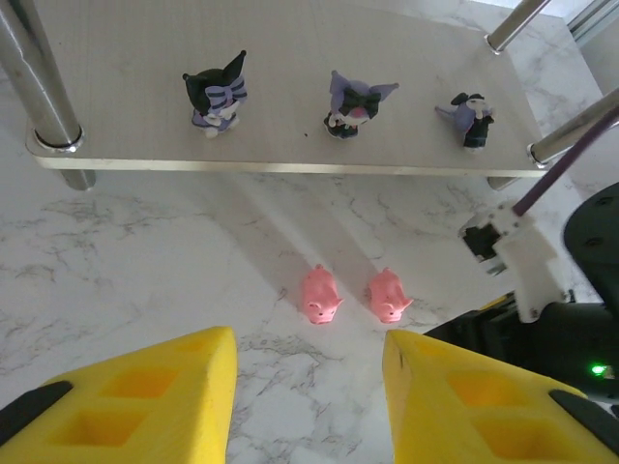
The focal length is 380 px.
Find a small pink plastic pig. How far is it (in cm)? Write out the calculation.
Position in the image: (321, 299)
Edge pixels: (303, 280), (334, 311)
Apparent size = √((334 − 303)² + (311 − 280)²) = 44 px
Actual size ≈ 3.7 cm
Depth = focal length × actual size / apparent size = 380 × 3.7 / 44 = 32.0 cm
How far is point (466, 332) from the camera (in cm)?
24.4
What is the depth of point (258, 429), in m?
0.293
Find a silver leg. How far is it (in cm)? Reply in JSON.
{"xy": [26, 58], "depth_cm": 18.7}
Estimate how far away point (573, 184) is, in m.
0.535
